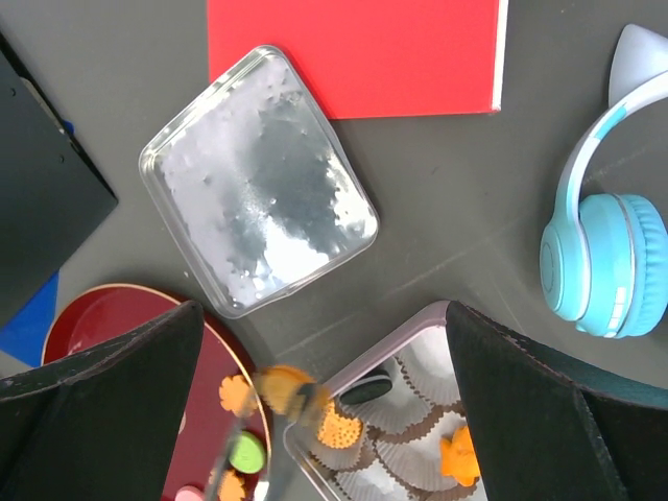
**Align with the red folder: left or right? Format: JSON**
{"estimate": "right"}

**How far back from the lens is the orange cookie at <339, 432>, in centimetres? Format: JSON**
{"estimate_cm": 36.7}

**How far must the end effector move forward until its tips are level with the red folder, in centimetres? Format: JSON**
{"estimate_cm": 22.0}

